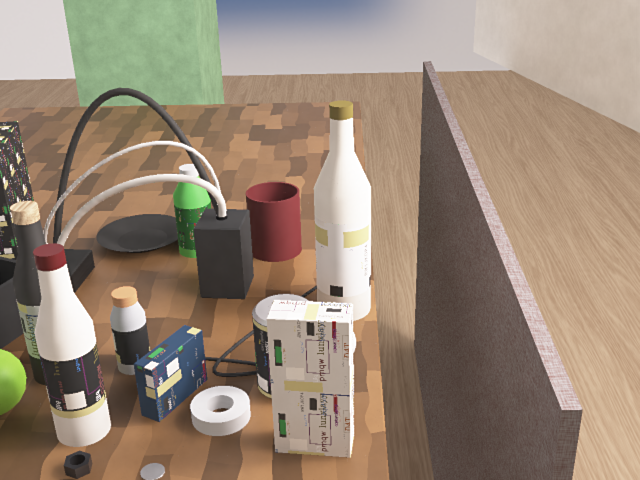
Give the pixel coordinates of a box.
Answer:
(312, 377)

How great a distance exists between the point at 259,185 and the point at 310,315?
534mm

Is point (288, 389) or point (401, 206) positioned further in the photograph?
point (401, 206)

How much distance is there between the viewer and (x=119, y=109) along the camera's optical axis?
6.757ft

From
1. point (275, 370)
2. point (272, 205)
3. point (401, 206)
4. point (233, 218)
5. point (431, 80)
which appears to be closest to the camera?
point (275, 370)

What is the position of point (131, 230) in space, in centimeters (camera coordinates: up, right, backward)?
(1.7, -32.9, -137.3)

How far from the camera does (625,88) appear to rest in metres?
4.21

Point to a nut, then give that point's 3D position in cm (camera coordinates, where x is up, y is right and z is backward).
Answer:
(78, 464), at (-24.3, -26.1, -85.0)

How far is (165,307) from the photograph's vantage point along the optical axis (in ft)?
3.75

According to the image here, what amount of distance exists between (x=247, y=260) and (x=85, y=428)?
37.8cm

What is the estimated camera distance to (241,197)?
1506mm

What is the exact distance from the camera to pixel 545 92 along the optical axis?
488.1 cm

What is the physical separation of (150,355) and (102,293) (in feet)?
1.04

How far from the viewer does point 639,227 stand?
10.236ft

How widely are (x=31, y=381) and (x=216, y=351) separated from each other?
0.766 feet

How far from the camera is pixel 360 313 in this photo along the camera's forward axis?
43.25 inches

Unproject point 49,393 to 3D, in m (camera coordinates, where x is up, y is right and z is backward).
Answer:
(-0.167, -0.294, -0.855)

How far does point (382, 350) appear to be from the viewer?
2394 millimetres

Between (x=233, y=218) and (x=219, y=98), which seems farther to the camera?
(x=219, y=98)
